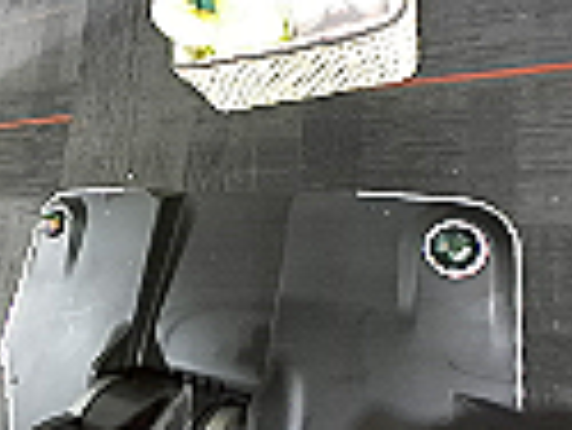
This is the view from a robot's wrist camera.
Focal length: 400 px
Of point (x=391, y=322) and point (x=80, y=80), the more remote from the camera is point (x=80, y=80).
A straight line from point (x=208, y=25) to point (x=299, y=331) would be 50.0 centimeters long.
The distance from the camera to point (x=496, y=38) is 68.9 centimeters.
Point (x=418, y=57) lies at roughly 72.6 centimeters from the camera.
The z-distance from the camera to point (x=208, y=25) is 63.7 centimeters.
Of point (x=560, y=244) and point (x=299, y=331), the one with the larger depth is point (x=560, y=244).
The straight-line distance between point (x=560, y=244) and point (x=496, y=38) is 34.5 centimeters.
